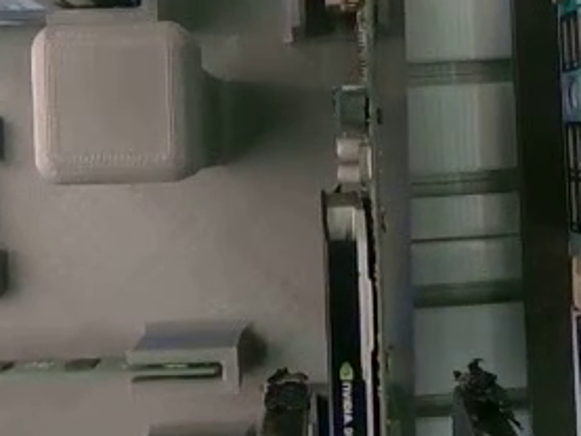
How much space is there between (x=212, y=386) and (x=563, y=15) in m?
0.166

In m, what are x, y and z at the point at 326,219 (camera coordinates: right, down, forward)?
(0.010, 0.000, 0.220)

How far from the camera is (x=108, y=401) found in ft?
0.975

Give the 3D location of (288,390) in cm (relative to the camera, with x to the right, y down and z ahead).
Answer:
(0.0, 3.0, 14.9)

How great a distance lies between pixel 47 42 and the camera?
0.486 feet

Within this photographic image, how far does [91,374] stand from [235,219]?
6.9cm

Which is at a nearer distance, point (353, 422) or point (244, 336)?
point (353, 422)

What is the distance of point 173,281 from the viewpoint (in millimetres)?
294

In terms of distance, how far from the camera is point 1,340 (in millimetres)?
297

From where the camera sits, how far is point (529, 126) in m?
0.271

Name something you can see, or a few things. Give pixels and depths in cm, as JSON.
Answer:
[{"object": "holder", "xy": [118, 254], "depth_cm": 29.3}, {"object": "gpu", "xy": [353, 273], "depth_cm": 21.4}]

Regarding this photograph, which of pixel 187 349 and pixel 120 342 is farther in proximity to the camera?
pixel 120 342

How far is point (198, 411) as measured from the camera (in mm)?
295

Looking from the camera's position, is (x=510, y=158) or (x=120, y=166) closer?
(x=120, y=166)

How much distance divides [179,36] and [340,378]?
10.7 cm

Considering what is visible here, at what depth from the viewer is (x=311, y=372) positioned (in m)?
0.295

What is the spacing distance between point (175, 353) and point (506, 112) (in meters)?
0.141

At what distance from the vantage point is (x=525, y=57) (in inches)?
10.57
